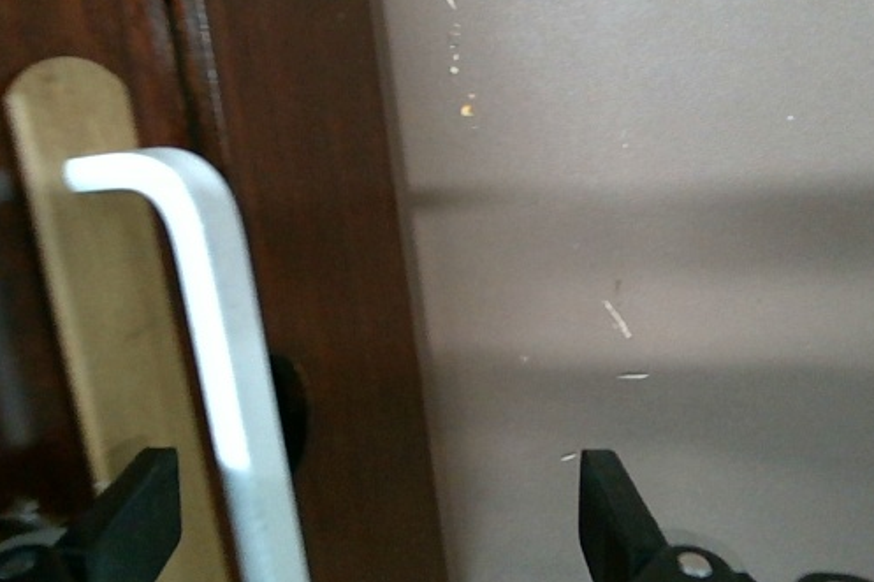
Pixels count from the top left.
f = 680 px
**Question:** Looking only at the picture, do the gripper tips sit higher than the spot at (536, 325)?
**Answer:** no

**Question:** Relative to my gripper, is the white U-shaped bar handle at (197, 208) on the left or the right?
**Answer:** left

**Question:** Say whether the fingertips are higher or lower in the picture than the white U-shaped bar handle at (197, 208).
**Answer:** lower

